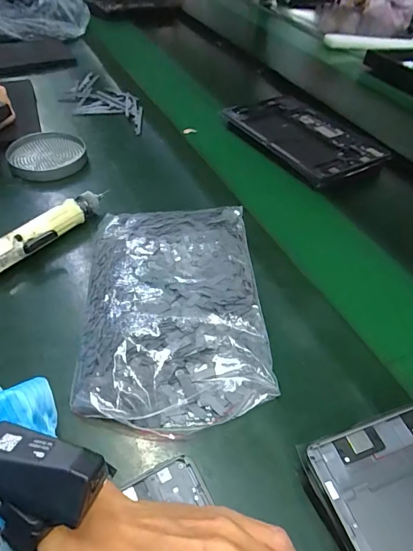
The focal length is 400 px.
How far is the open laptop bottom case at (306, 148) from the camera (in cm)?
69.9
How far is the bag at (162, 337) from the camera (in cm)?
42.6
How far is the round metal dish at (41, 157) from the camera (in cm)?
62.4
